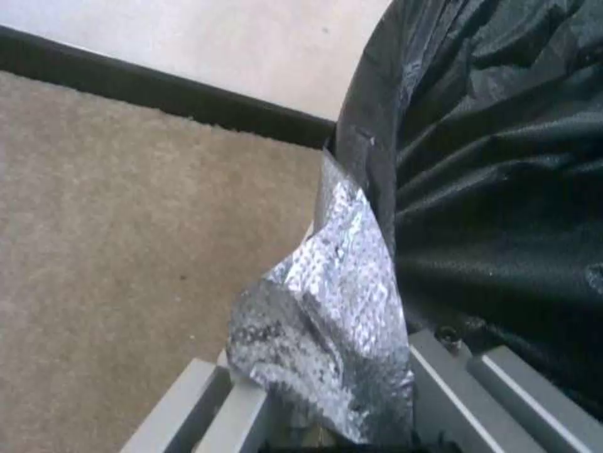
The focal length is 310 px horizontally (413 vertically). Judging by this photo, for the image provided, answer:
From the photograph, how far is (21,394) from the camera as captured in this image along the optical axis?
1.014ft

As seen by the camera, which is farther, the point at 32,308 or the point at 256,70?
the point at 256,70

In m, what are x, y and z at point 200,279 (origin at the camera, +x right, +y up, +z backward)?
(-0.135, -0.051, -0.409)

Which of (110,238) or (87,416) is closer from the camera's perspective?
(87,416)

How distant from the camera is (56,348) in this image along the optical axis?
33.1 centimetres

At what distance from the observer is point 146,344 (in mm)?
362

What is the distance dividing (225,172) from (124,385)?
0.25 metres

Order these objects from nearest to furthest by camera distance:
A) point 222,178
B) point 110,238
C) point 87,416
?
point 87,416, point 110,238, point 222,178

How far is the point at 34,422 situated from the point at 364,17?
1.652 ft

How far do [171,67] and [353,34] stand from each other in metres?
0.25

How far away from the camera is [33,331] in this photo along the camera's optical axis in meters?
0.33

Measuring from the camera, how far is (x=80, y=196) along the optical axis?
390 mm

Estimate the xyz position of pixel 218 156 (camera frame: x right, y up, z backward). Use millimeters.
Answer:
(-129, 83, -479)

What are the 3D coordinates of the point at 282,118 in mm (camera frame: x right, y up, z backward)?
(-31, 134, -500)

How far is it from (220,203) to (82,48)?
23.1 cm

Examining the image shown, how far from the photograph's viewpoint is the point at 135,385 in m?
0.34

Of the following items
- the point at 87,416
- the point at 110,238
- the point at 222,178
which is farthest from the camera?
the point at 222,178

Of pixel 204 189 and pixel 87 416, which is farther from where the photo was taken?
pixel 204 189

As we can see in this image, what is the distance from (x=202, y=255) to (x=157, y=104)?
0.19 metres

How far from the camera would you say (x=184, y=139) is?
0.47 metres

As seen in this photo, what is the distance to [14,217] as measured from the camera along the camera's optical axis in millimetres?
359

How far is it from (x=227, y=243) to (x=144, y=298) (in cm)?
11.8

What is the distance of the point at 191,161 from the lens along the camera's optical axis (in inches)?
18.13
